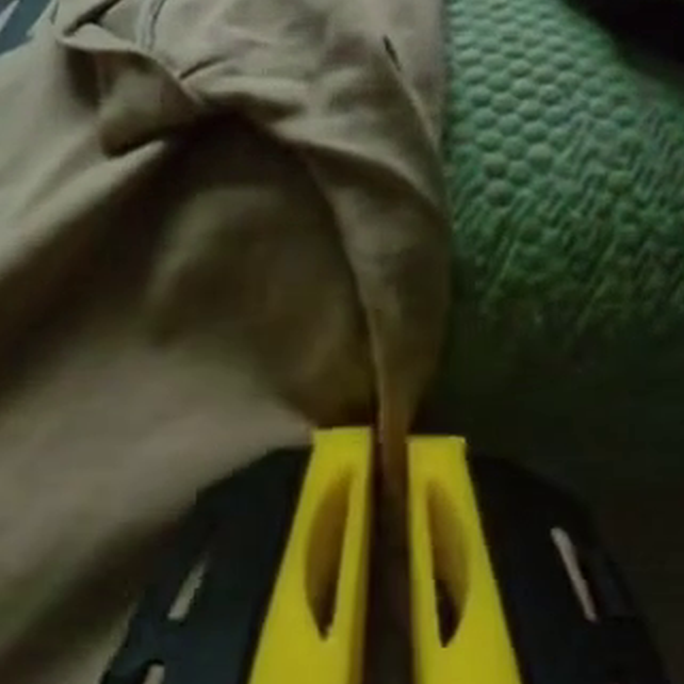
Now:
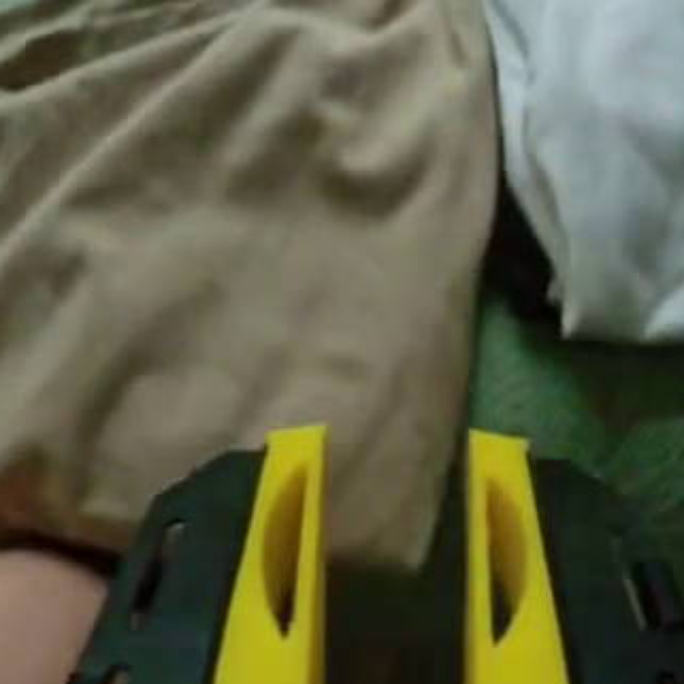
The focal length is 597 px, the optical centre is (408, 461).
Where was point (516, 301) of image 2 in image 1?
[600, 11]
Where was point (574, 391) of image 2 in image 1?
out of view
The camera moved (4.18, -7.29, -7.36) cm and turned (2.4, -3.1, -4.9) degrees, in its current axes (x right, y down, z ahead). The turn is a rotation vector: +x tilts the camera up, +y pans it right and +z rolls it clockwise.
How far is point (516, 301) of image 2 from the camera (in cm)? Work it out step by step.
Match in image 1: (600, 11)
Lens distortion: too large to triangulate
Depth by eye ≈ 23.9 cm
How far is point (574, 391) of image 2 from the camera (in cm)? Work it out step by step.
Match in image 1: out of view, so can't triangulate
Depth by eye ≈ 23.5 cm
